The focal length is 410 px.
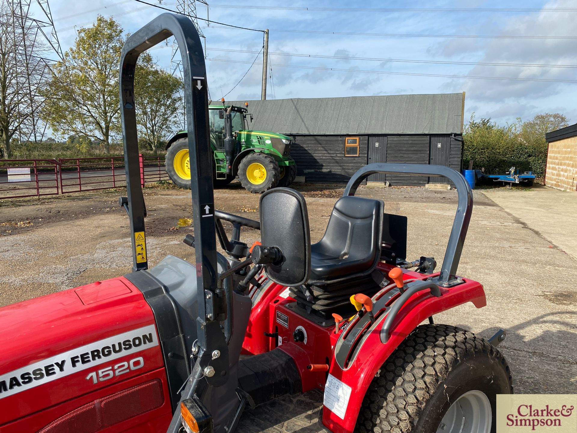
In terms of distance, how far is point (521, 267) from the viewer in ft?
17.8

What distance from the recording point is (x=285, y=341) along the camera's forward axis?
228cm

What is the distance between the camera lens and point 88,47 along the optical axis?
25766mm

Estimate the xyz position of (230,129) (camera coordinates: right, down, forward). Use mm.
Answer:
(-1837, -2753, 12883)

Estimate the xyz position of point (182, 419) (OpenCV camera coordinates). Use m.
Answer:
(-0.33, 0.64, 1.28)

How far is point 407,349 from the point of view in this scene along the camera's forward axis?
1854 millimetres

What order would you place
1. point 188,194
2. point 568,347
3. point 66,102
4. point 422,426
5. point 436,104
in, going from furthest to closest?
point 66,102 > point 436,104 > point 188,194 > point 568,347 > point 422,426

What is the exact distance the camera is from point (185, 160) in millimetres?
13586

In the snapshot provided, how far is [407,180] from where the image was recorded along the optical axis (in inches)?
674

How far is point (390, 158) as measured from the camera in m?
17.5

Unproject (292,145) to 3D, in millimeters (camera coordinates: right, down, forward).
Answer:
(201, -3288, 18688)

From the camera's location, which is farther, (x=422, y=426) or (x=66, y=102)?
(x=66, y=102)

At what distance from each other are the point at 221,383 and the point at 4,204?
36.4ft

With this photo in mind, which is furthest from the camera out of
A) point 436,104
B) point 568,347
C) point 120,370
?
point 436,104

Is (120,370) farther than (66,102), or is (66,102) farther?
(66,102)

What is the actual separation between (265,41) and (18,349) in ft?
64.9

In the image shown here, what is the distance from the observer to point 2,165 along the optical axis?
66.6 feet

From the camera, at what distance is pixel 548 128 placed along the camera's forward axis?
36.2 m

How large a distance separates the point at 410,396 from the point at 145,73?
2975 centimetres

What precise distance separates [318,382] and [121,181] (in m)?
15.5

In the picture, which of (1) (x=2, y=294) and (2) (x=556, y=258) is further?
(2) (x=556, y=258)

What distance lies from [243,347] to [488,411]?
1.39m

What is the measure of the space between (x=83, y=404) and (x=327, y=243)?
1521 millimetres
